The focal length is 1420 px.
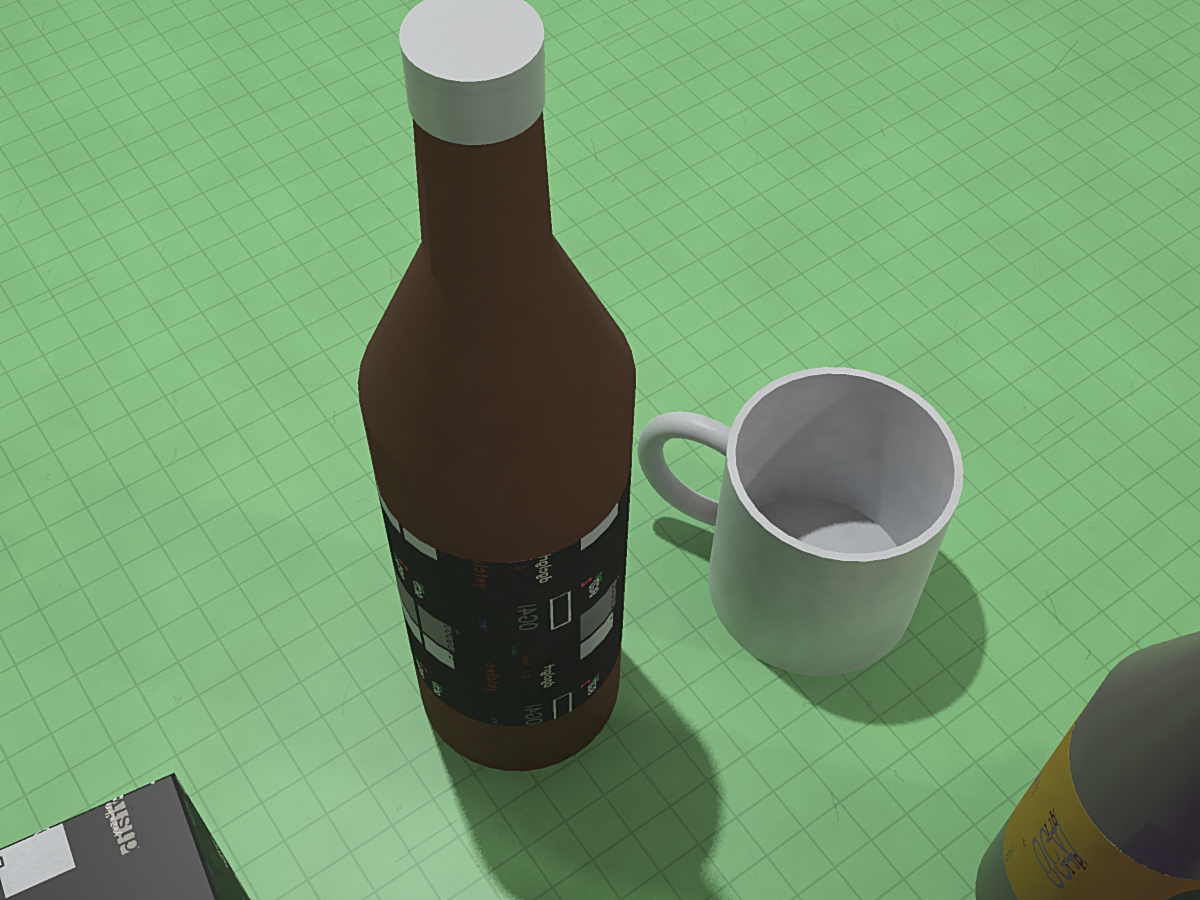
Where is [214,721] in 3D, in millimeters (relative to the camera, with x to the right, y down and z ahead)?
(-144, 101, 528)

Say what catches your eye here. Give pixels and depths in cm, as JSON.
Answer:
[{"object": "mug", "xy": [824, 493], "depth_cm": 58.0}]

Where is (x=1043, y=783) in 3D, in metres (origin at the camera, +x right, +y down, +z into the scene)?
(0.133, 0.100, 0.425)

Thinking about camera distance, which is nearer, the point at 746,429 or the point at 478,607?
the point at 478,607

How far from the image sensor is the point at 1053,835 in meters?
0.416

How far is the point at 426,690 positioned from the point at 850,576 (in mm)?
153

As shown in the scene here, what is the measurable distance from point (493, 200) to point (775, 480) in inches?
11.07

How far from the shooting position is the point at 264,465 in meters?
0.594

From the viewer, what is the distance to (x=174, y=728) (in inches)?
20.70

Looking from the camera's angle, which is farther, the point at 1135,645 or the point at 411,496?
the point at 1135,645

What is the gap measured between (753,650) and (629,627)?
0.049m

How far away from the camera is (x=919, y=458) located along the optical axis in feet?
1.725

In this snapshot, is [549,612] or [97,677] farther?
[97,677]

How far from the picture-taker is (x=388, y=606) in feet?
1.825

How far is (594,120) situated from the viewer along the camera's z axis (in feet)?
2.355

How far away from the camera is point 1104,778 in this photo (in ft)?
1.236

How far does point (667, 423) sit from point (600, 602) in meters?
0.101

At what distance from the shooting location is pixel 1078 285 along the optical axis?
2.159ft
